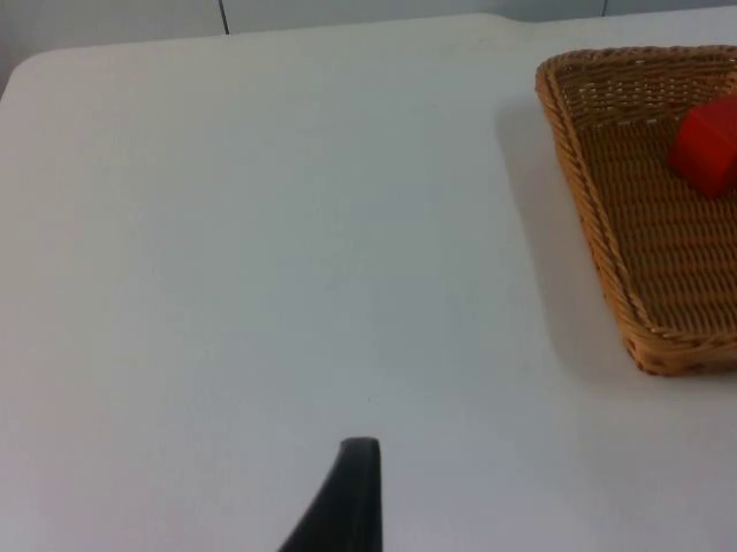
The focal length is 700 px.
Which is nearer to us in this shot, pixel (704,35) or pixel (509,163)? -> Pixel (509,163)
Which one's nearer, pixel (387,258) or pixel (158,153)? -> Pixel (387,258)
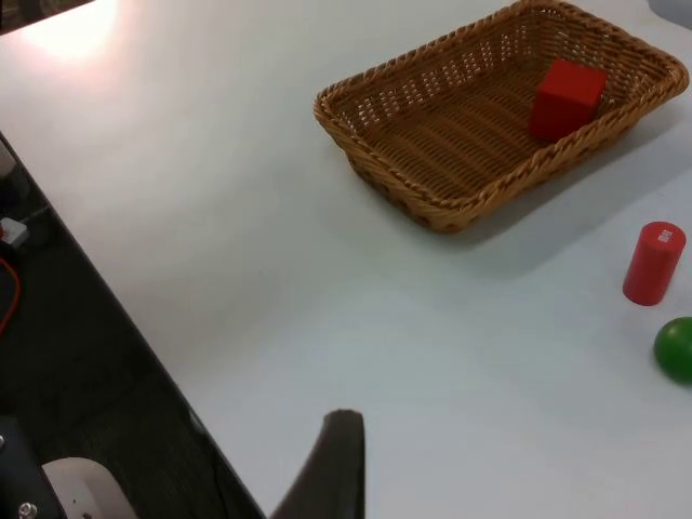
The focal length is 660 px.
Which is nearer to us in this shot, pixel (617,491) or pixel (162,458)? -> Pixel (617,491)
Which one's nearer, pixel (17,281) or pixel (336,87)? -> Pixel (336,87)
